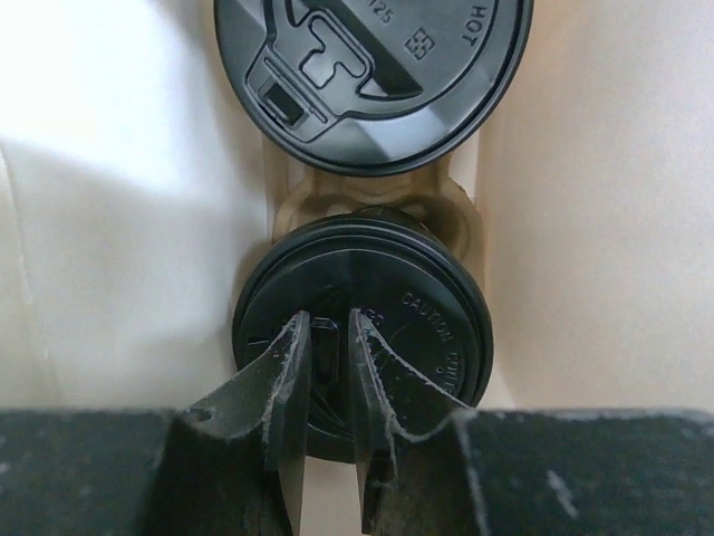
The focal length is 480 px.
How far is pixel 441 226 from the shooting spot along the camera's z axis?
207 millimetres

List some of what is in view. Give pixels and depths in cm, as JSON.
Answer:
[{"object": "brown pulp carrier", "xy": [455, 214], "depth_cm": 20.6}]

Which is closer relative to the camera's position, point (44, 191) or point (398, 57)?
point (398, 57)

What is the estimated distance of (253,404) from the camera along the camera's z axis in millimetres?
78

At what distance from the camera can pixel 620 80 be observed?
14.8cm

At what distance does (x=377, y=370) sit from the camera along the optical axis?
0.321 ft

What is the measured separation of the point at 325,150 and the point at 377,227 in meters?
0.030

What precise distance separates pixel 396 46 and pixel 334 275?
0.067 m

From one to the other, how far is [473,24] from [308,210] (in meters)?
0.097

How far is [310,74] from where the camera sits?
0.129m

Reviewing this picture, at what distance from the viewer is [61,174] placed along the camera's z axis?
0.568 feet

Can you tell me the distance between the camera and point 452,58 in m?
0.127

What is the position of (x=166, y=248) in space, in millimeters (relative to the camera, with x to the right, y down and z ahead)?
(-77, -8, 190)

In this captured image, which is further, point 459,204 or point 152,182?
point 459,204

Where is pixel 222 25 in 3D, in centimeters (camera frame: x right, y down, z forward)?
(-3.5, -6.4, 12.4)

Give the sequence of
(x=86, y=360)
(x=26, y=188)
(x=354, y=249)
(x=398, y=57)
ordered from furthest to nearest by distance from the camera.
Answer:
(x=86, y=360), (x=26, y=188), (x=354, y=249), (x=398, y=57)

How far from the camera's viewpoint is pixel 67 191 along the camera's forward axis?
17.6 centimetres

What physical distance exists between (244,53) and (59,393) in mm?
168
